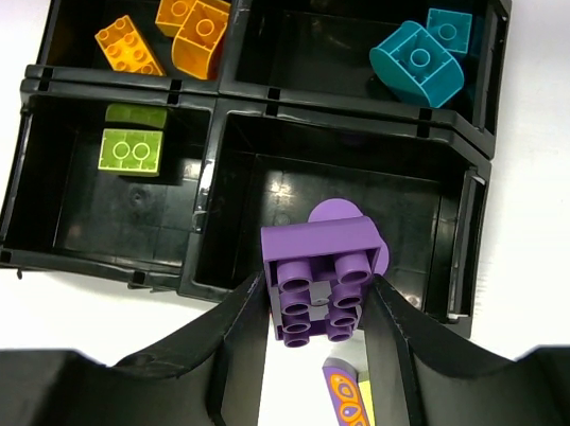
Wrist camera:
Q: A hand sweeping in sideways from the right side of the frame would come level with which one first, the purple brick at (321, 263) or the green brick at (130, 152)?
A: the purple brick
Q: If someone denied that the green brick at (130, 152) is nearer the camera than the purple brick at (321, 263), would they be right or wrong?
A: right
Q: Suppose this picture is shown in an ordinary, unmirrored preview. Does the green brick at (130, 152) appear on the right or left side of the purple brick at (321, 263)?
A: left
